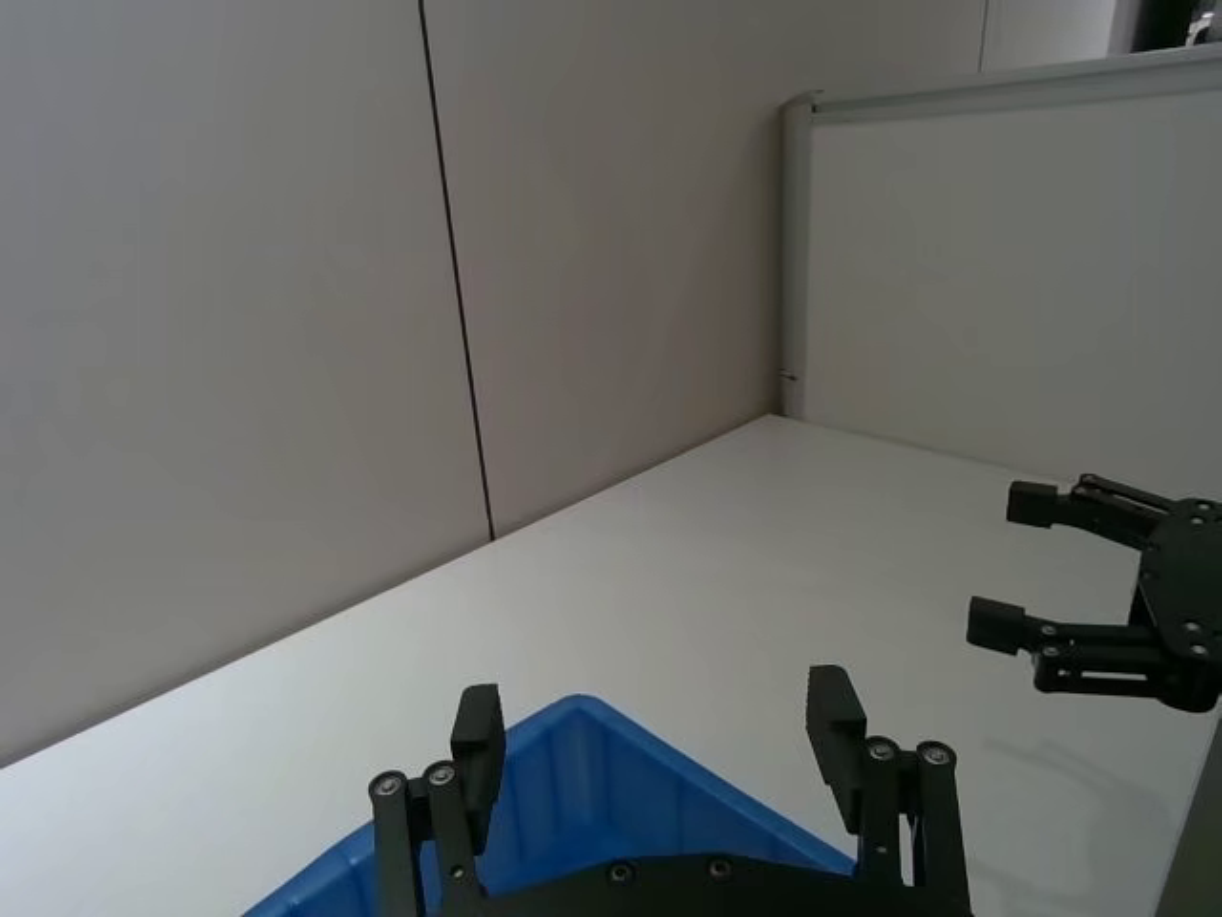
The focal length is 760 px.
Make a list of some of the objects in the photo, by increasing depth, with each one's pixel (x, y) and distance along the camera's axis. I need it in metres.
1. blue plastic bin: [585, 786], 0.362 m
2. white partition panel: [235, 413], 0.481 m
3. white partition panel: [1011, 270], 0.686 m

